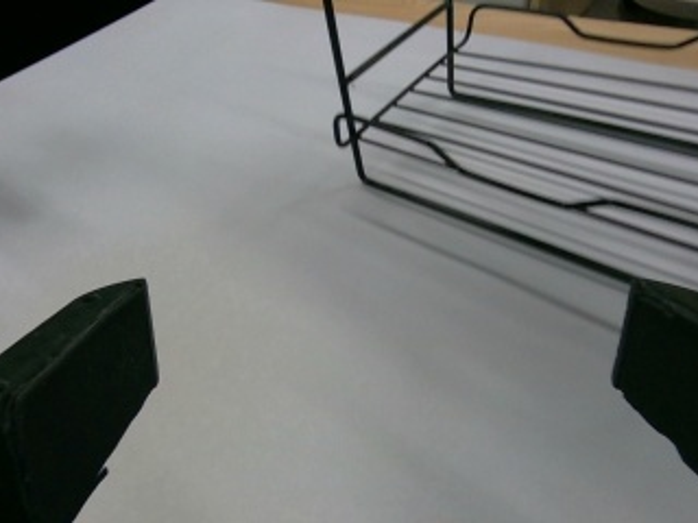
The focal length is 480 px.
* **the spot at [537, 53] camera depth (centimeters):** 35.4
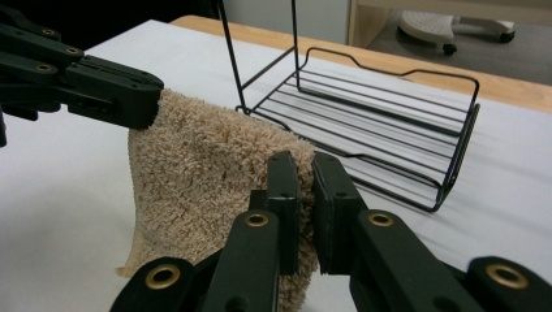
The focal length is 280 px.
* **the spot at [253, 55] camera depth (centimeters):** 46.7
